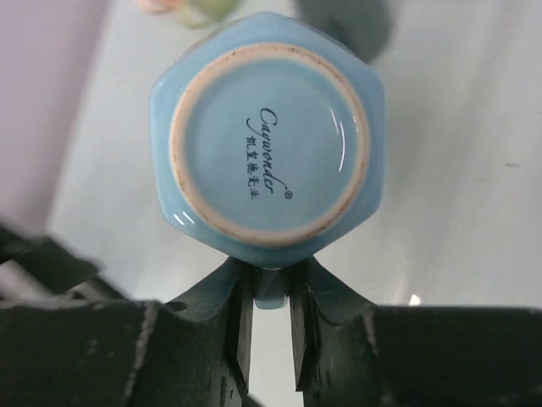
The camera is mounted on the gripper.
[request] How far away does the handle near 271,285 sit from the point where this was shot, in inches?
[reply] It's 4.4 inches away.
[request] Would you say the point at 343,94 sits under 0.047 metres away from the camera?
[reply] no
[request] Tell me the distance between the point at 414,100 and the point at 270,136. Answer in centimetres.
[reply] I get 30.6 centimetres.
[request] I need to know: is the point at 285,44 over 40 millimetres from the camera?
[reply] yes
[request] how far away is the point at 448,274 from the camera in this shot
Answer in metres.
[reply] Close to 0.307 metres.
